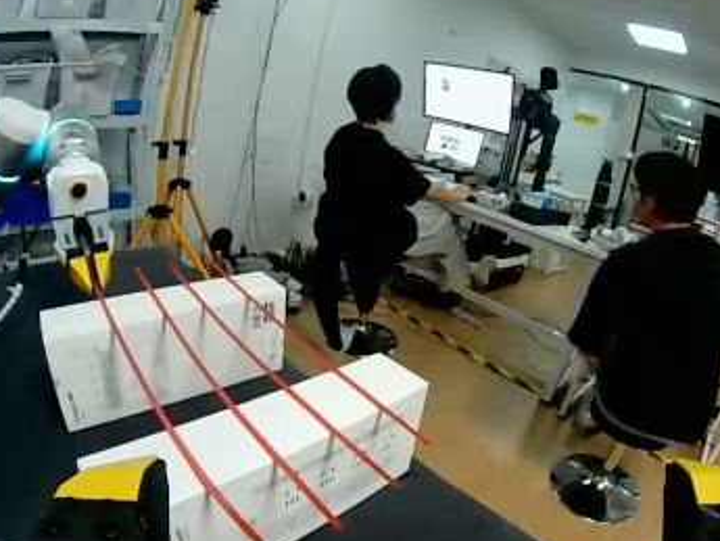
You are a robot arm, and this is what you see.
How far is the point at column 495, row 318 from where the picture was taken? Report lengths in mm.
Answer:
The camera is 2648 millimetres from the point at column 495, row 318.
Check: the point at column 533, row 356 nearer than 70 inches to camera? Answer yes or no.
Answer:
no
